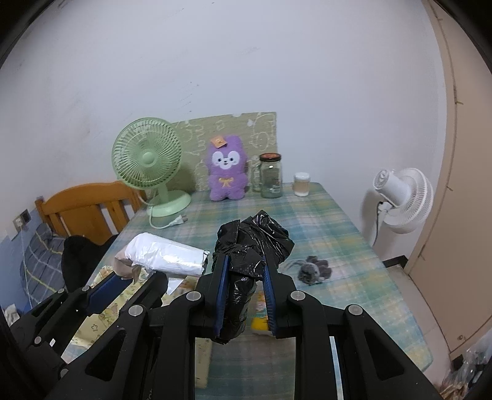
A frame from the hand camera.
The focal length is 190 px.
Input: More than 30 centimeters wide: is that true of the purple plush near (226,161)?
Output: no
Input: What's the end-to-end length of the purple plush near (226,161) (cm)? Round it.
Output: Looks like 22 centimeters.
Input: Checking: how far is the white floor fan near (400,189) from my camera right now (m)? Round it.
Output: It's 0.54 meters away.
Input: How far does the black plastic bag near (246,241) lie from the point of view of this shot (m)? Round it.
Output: Maybe 0.13 meters.
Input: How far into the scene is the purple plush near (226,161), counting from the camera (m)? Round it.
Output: 0.60 meters or so.
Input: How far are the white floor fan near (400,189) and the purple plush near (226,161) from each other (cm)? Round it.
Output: The distance is about 67 centimeters.
